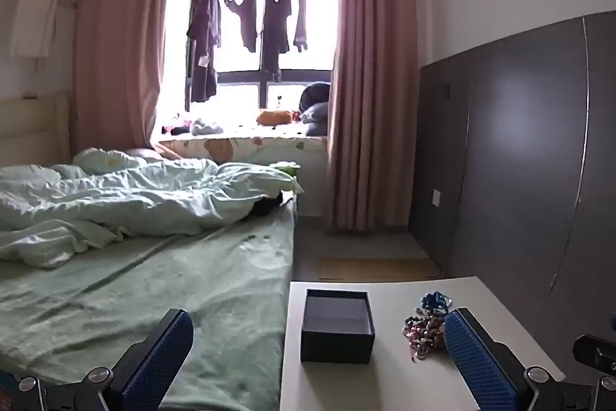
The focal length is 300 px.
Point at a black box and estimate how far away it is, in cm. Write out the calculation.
Location: (337, 331)
Endpoints: (302, 325), (374, 327)
Size in the image = √((374 − 302)² + (327 − 325)²) = 72 px
Real size ≈ 10.6 cm
Depth = focal length × real size ÷ size in the image = 300 × 10.6 ÷ 72 = 44.2 cm
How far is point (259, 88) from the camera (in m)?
2.711
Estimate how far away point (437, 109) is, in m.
1.599
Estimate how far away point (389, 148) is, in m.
1.913
